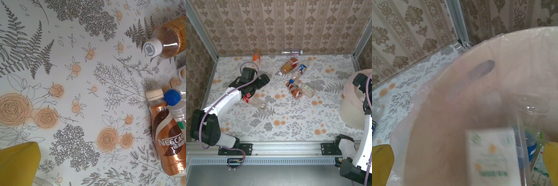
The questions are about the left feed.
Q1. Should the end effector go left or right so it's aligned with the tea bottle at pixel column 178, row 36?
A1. right

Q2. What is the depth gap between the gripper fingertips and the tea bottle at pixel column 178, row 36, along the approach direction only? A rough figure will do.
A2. 21 centimeters

